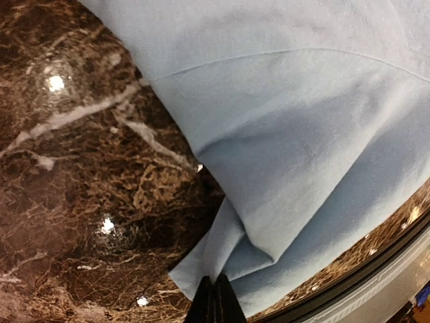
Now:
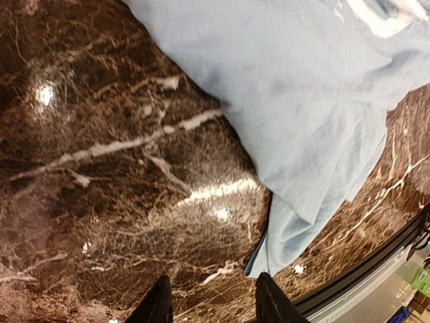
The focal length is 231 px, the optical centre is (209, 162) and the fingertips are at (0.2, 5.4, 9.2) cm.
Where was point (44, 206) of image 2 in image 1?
[11, 199]
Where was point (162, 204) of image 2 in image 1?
[150, 184]
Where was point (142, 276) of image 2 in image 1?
[138, 273]
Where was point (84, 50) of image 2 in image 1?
[32, 1]
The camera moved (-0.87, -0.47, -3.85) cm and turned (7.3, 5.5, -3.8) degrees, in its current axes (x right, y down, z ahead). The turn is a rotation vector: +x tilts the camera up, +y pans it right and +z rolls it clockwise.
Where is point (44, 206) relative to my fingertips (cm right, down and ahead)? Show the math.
Same point in image 1: (11, 199)
Lens distortion: too large to triangulate
Depth ≈ 10.7 cm
Right of the camera ≈ -9.4 cm
Down from the camera ≈ 2.5 cm
Offset = (right, down, depth) - fingertips = (-9.4, 2.5, 10.7) - (0.2, 5.4, 9.2) = (-9.6, -2.9, 1.5) cm
Between the fingers? no
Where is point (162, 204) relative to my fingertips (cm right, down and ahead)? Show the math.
Same point in image 1: (150, 184)
Lens distortion: small
Without the rotation = (150, 184) rotated by (-7.3, -5.5, 3.8) degrees = (122, 210)
Parallax in x = 122 - 162 = -40 px
Pixels from centre = 122 - 209 = -87 px
Depth = (focal length · move right - pixels from centre · move ahead) / parallax = (231 · (-0.87) - (-87) · (-3.85)) / (-40) = (-200.97 - 334.95) / (-40) = -535.92 / (-40) = 13.4 cm
Right of the camera = (x - centre x) · depth / focal length = (162 - 209) · 13.4 / 231 = -2.7 cm
Down from the camera = (y - centre y) · depth / focal length = (204 - 162) · 13.4 / 231 = 2.4 cm
Offset = (right, down, depth) - fingertips = (-2.7, 2.4, 13.4) - (0.2, 5.4, 9.2) = (-2.9, -3.0, 4.2) cm
Between the fingers? no
